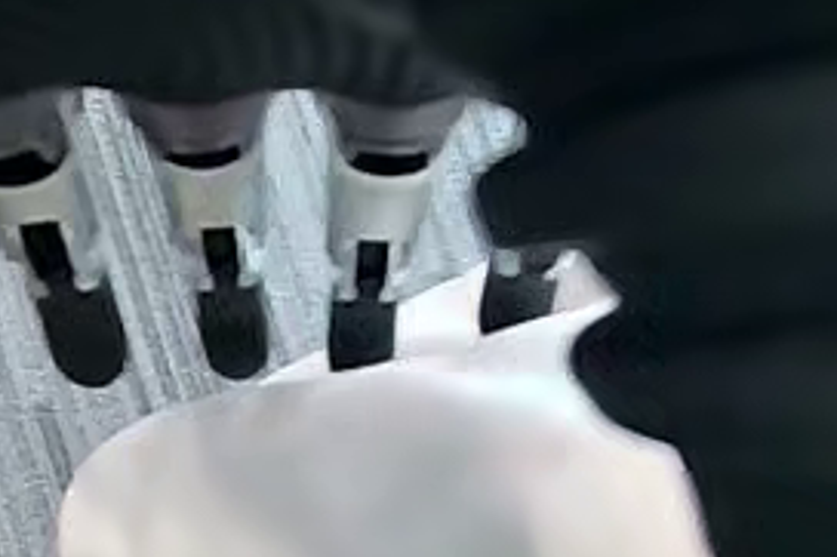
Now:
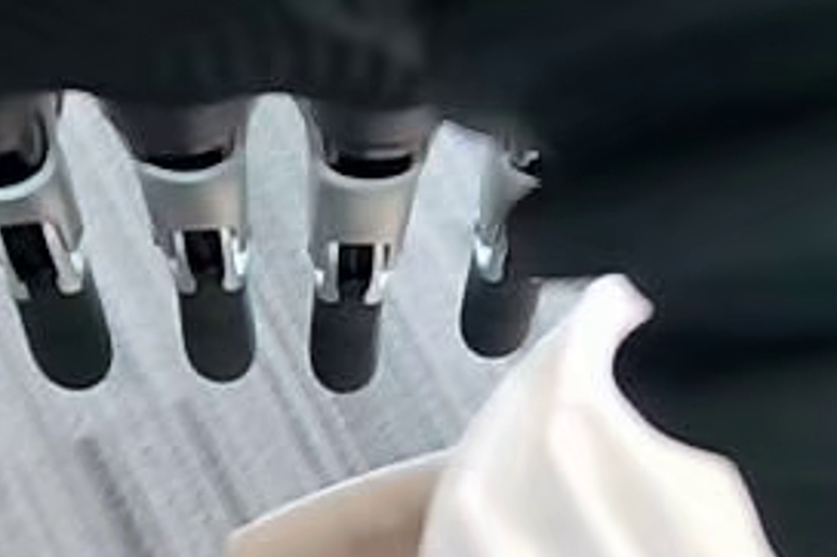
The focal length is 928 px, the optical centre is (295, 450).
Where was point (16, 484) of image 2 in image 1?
out of view
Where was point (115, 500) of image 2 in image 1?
out of view
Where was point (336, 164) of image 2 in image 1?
on the gripper
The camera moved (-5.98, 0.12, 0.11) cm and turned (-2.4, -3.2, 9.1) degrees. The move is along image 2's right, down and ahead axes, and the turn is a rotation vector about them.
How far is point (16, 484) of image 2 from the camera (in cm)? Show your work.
Match in image 1: out of view, so can't triangulate
Depth by eye ≈ 54.2 cm
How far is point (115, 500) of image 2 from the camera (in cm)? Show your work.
Match in image 1: out of view, so can't triangulate
Depth by eye ≈ 55.7 cm
